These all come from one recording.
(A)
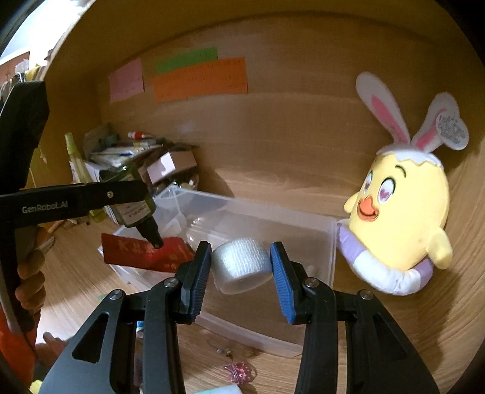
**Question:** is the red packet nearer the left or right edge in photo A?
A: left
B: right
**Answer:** A

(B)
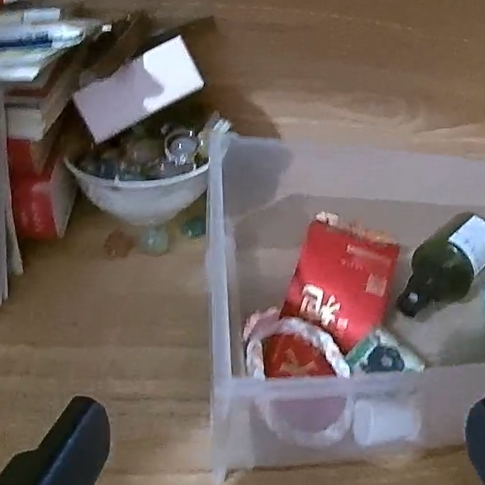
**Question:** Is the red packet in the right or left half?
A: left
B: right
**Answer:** B

